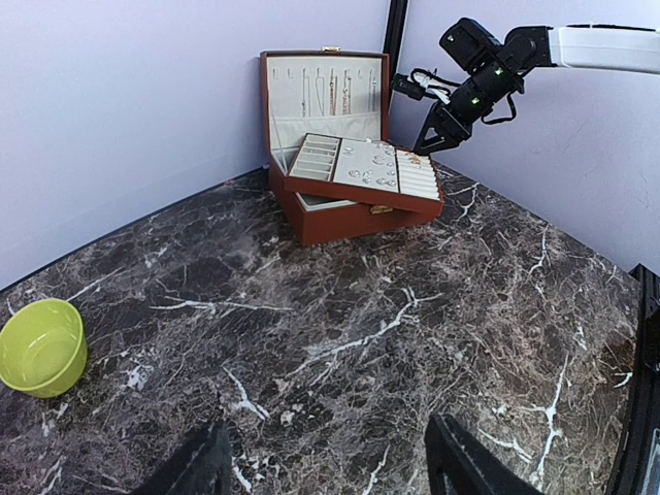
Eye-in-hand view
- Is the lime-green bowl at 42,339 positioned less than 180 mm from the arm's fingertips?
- no
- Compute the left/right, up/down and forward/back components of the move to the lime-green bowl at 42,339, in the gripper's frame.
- left by 318 mm; down by 130 mm; forward by 172 mm
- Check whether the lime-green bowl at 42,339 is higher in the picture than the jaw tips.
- yes
